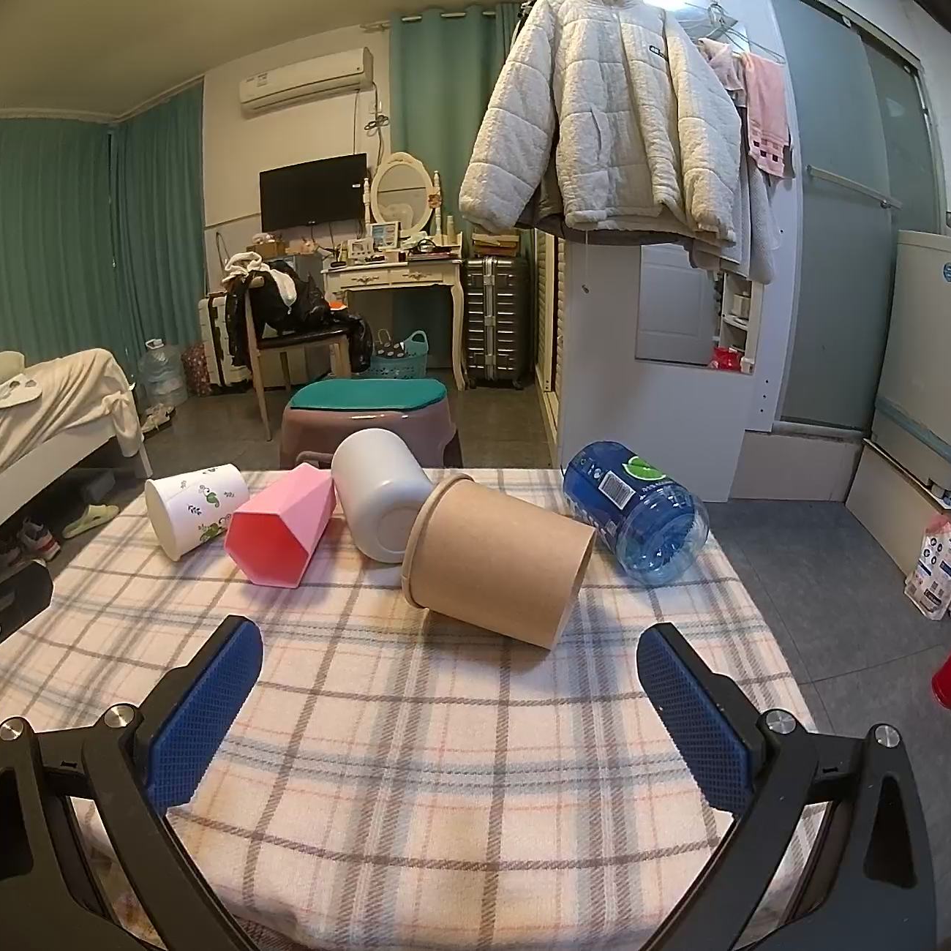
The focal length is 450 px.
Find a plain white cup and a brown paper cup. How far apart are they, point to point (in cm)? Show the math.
Plain white cup: pixel (380, 483), depth ≈ 30.3 cm
Brown paper cup: pixel (498, 562), depth ≈ 22.6 cm
Offset across the image ≈ 8.3 cm
Depth offset = 30.3 − 22.6 = 7.7 cm
Straight-line distance = √(offset across the image² + depth offset²) = √(8.3² + 7.7²) = 11.3 cm
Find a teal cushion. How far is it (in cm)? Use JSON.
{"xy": [328, 394], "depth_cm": 86.2}
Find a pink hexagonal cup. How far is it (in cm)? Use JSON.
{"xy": [275, 532], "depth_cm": 28.5}
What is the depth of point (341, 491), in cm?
33.9
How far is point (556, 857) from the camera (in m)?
0.140
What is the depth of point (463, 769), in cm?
18.5
